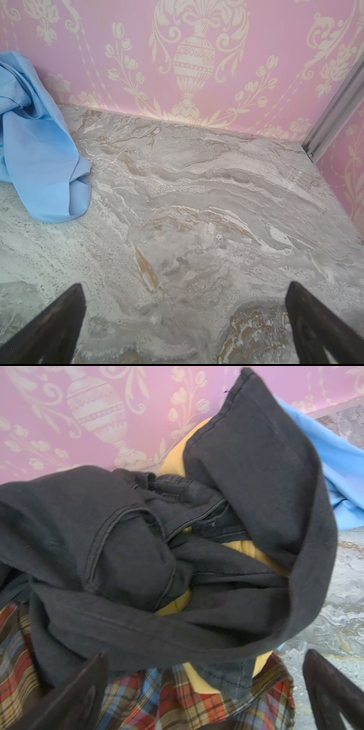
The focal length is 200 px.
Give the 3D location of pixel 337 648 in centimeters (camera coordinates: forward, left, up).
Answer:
(21.5, -17.9, -10.8)

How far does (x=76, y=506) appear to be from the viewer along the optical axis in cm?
19.7

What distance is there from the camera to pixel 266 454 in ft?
0.64

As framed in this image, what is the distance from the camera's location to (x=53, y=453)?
1.307ft

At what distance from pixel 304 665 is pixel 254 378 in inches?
9.47

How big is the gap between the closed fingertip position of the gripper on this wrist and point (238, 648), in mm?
59

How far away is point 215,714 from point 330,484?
11.54 inches

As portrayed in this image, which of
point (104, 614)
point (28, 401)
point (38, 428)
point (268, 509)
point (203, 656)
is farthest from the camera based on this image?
point (38, 428)

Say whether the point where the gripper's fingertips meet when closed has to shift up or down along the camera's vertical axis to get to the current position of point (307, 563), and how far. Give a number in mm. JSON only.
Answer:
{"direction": "up", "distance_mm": 37}

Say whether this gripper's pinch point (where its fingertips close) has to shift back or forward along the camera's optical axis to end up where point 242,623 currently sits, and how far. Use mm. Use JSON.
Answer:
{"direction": "forward", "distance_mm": 65}

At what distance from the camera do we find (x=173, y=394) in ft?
1.08

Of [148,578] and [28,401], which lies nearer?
[148,578]

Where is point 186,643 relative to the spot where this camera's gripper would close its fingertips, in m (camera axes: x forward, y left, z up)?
(0.056, 0.007, -0.016)

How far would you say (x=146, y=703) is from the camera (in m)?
0.19

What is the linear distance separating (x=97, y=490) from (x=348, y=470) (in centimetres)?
33.7

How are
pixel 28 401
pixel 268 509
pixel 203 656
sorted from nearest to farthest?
pixel 203 656 → pixel 268 509 → pixel 28 401

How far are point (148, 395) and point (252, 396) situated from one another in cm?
19.5

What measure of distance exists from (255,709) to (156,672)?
0.10m

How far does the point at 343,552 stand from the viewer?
24.9cm

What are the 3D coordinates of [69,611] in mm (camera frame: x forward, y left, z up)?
(181, 90, -48)

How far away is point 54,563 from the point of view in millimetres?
206

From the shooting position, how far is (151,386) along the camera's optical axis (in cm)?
31.8

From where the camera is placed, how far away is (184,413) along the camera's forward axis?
0.36 meters

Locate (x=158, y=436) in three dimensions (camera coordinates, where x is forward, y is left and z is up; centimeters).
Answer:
(38.7, 4.0, 19.6)

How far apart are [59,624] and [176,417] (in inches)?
13.32

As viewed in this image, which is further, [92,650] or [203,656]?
[92,650]

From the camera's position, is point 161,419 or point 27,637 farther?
point 161,419
